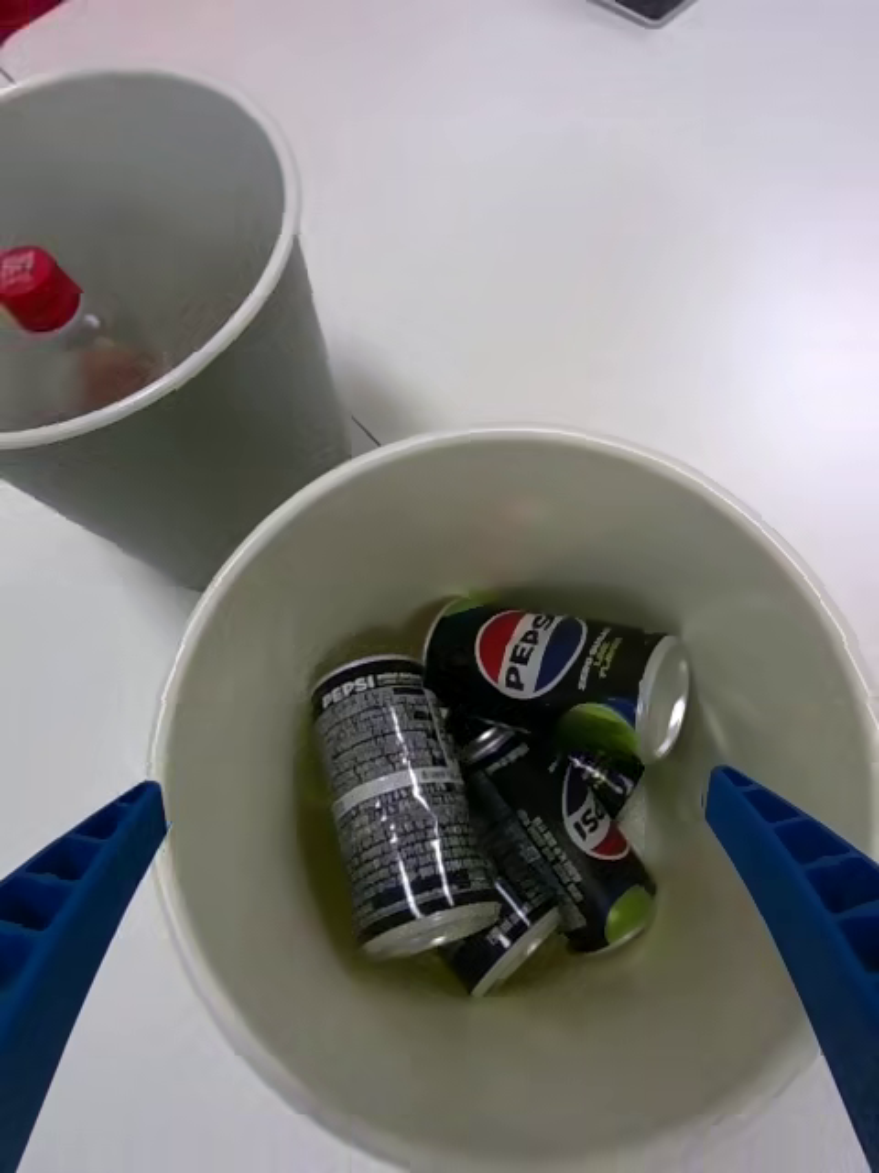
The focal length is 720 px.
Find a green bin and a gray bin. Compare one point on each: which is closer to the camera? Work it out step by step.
Green bin: at (768, 607), depth ~ 22.9 cm
Gray bin: at (220, 422), depth ~ 30.7 cm
Comparison: 22.9 < 30.7
Answer: green bin
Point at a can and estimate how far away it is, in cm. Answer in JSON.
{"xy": [396, 787], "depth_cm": 26.7}
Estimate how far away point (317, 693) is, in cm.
30.2
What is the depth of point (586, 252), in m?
0.550
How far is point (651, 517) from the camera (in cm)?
24.9
